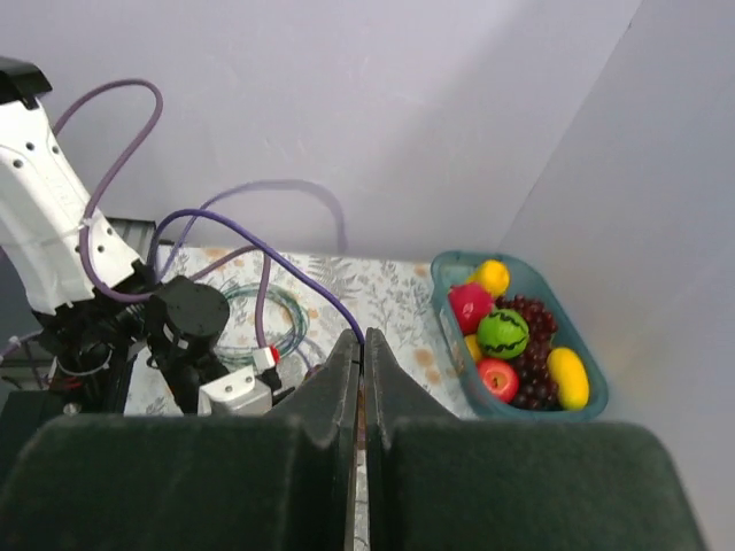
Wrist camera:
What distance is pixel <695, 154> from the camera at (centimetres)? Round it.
63 centimetres.
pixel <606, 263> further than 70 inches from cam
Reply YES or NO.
NO
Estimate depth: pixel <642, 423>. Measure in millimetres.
I'd say 683 millimetres.
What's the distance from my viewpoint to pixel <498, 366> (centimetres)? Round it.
It's roughly 72 centimetres from the lens.
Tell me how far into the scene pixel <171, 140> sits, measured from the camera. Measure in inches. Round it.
Roughly 29 inches.
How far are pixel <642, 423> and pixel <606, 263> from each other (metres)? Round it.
0.26 metres
